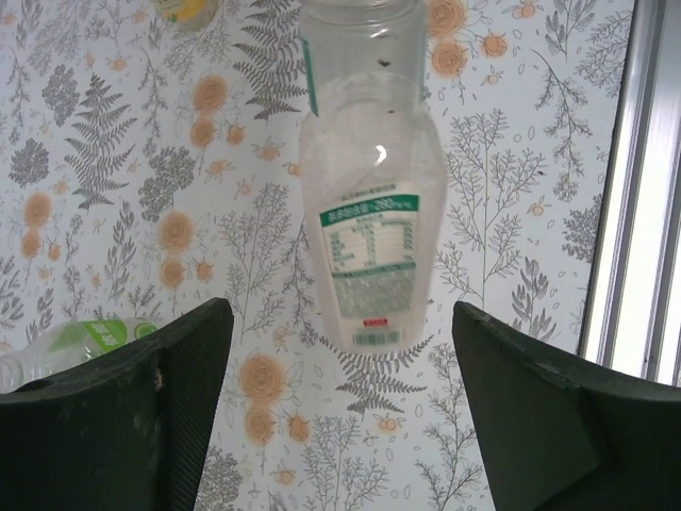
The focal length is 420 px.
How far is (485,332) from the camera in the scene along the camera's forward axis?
11.5cm

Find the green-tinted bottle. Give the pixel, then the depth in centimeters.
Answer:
(90, 341), 32.3 centimeters

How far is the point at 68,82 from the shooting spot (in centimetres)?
48.7

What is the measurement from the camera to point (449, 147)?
0.357 meters

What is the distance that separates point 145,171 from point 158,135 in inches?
1.62

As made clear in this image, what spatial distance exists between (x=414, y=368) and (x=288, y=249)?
6.09 inches

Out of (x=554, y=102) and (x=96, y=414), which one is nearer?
(x=96, y=414)

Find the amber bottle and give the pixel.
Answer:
(186, 9)

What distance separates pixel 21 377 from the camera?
0.277 m

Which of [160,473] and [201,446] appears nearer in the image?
[160,473]

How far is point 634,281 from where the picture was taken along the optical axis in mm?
311

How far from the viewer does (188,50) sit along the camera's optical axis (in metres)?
0.442

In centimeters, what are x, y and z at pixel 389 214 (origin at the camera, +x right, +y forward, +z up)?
(4.7, 36.7, 3.7)

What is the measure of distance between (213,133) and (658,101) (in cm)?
38.8

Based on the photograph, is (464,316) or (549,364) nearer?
(549,364)

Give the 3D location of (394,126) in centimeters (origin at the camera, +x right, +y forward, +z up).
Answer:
(5.2, 37.2, 11.6)

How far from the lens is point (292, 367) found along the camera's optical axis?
1.247 feet

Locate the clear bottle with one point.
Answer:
[367,213]

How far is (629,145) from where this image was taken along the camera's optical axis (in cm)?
31.9

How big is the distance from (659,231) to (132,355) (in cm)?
36.2
